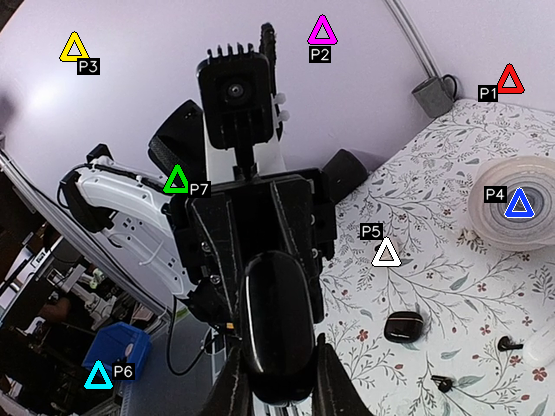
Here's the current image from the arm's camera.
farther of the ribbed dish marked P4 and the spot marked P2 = spot marked P2
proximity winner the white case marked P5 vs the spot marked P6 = white case marked P5
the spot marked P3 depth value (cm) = 50.4
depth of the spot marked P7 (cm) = 24.3
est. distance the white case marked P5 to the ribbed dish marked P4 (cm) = 23.5
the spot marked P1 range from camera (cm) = 46.1
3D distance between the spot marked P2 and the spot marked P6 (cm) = 116.1
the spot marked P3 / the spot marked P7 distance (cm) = 58.3
